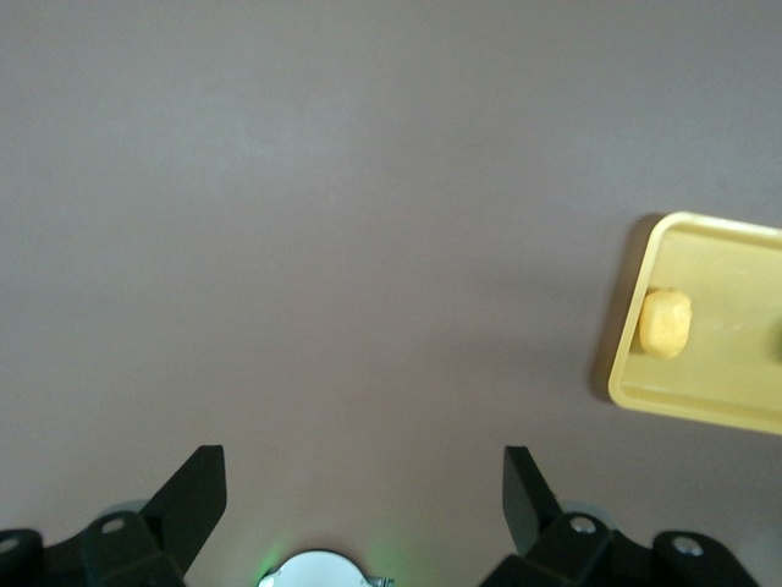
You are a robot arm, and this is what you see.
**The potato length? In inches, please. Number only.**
3.2

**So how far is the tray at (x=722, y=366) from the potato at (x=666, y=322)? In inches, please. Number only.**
5.2

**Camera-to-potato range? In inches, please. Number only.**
22.5

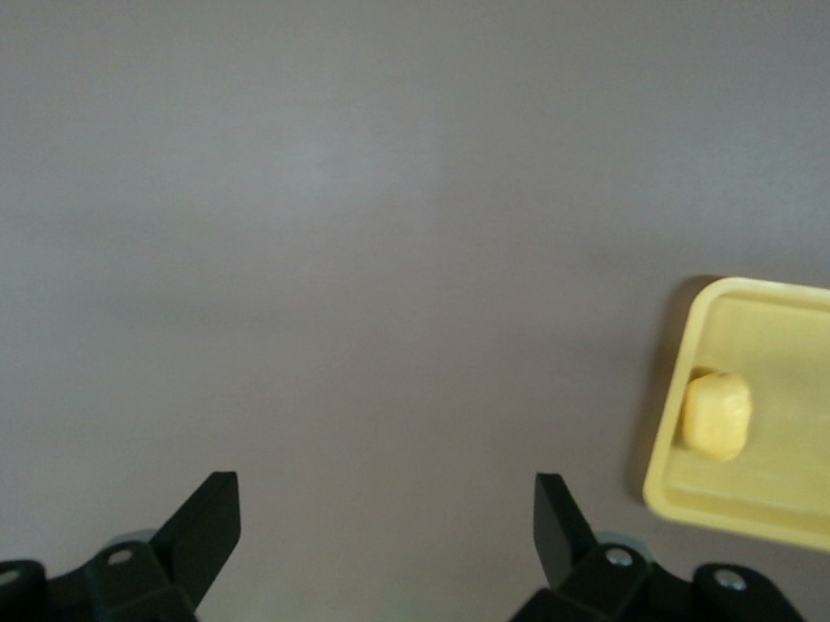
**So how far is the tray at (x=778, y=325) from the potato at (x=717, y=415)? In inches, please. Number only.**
4.3

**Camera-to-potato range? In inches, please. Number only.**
18.6

